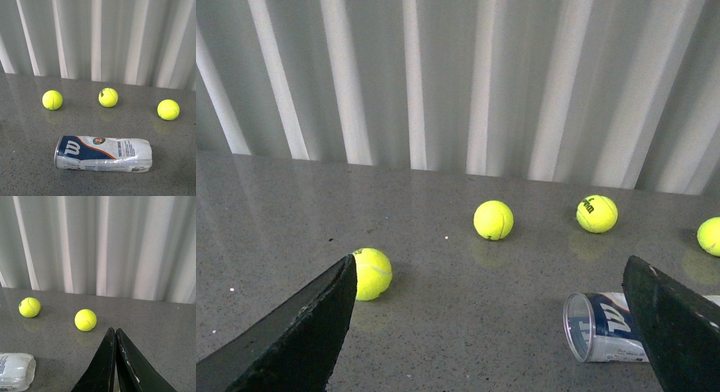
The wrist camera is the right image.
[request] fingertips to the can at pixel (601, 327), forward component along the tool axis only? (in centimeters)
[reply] It's 14.9 cm.
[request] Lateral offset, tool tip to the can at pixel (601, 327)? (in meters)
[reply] Maybe 0.141 m to the right.
